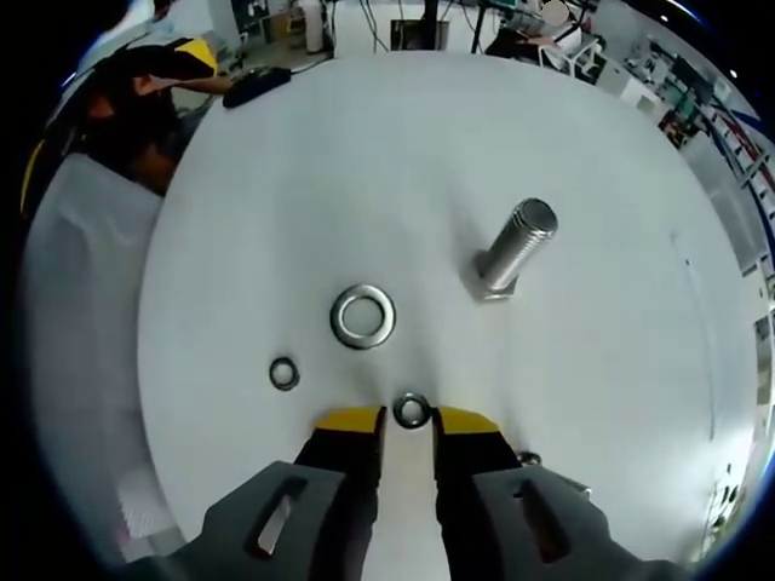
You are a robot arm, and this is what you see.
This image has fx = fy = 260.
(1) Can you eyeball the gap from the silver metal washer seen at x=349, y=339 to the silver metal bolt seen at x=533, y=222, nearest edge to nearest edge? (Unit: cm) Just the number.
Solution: 4.6
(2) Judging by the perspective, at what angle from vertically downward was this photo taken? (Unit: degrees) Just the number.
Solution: 21
